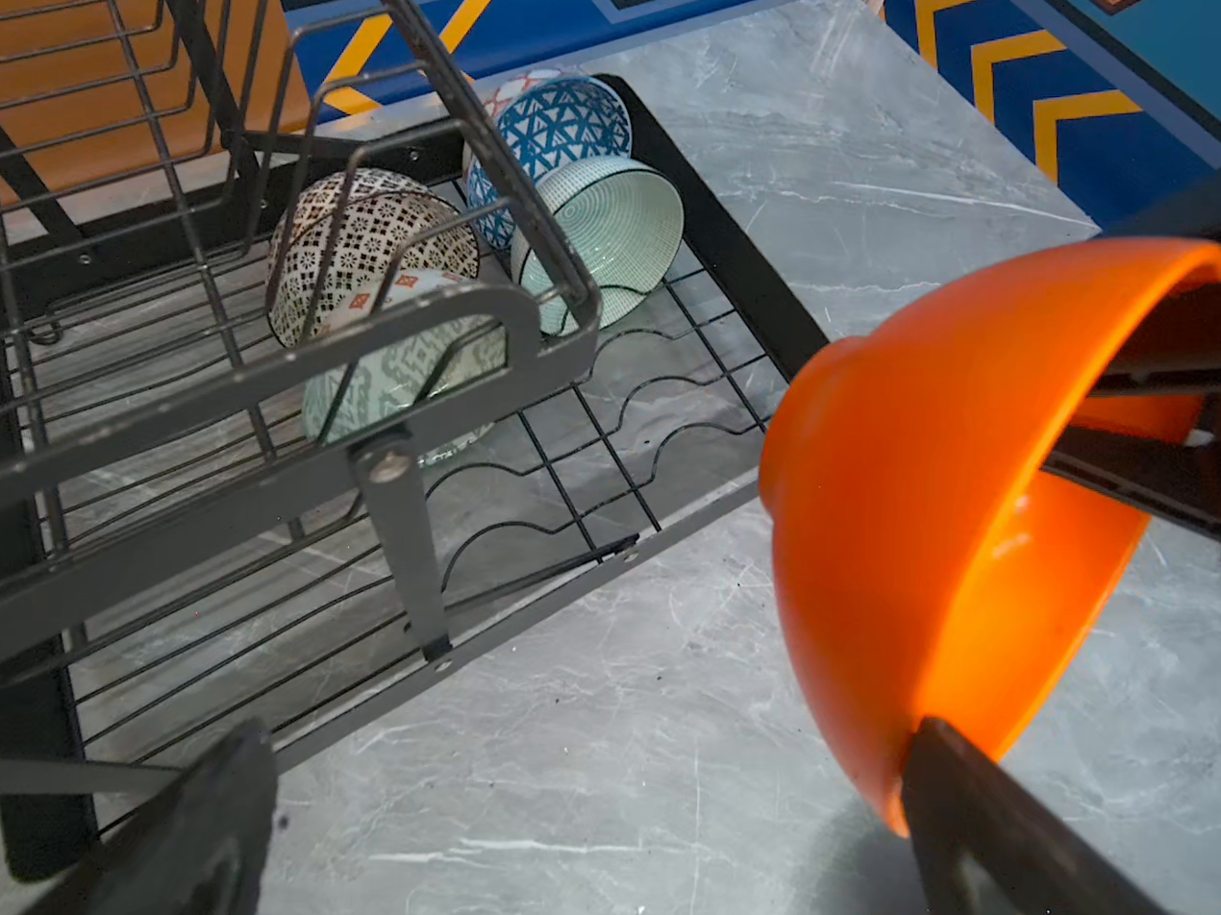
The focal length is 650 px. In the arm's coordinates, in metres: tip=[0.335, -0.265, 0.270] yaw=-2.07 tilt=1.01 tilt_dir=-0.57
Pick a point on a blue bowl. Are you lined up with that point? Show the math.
Blue bowl: at (561, 124)
Spot straight below the gripper: (522, 792)
Offset right in the image: about 0.003 m
Offset up in the image: about 0.315 m
Image right, in the arm's axes = (cos(yaw), sin(yaw)) = (cos(-2.07), sin(-2.07)) = (-0.479, -0.878)
Image up, in the arm's axes = (-sin(yaw), cos(yaw)) = (0.878, -0.479)
Move = offset right * image right + offset up * image up = 0.003 * (-0.479, -0.878) + 0.315 * (0.878, -0.479) = (0.275, -0.154) m
Target = tip + move = (0.335, -0.265) + (0.275, -0.154) = (0.610, -0.419) m
Length of the move = sqrt(0.275^2 + (-0.154)^2) = 0.315 m
Lined up (within 0.02 m)? 0.315 >= 0.02, so no
